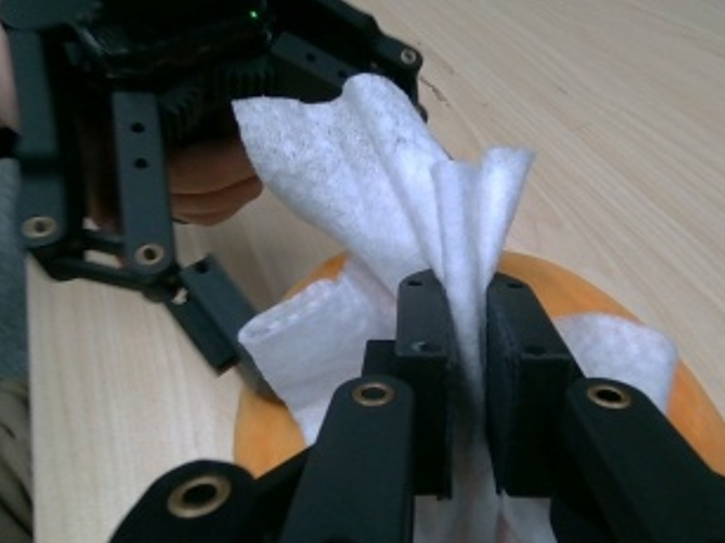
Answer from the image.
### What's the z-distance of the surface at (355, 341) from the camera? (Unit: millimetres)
~108 millimetres

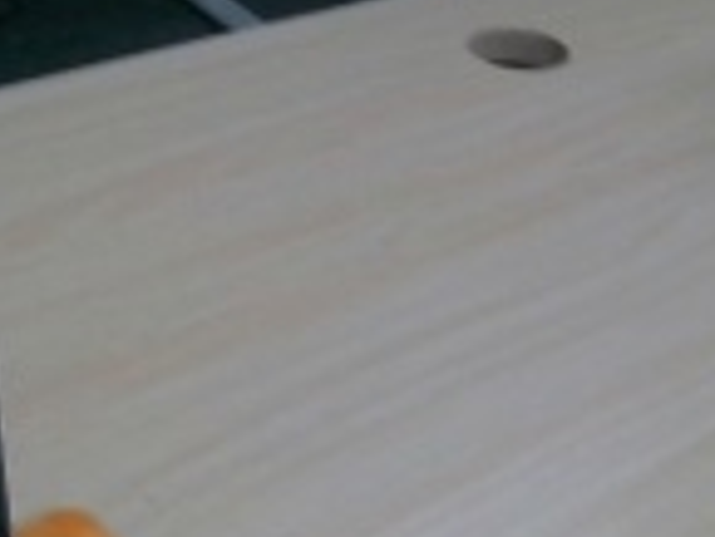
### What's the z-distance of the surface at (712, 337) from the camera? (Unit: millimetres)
~343 millimetres

